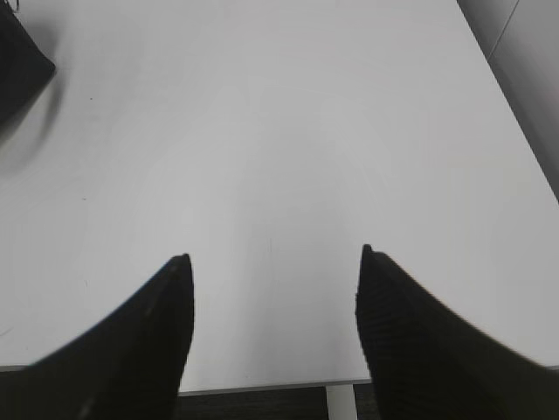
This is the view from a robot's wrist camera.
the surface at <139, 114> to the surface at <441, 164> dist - 317 mm
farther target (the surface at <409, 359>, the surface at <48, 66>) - the surface at <48, 66>
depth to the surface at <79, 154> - 425 mm
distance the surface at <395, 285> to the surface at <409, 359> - 17 mm
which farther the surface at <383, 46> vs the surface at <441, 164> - the surface at <383, 46>
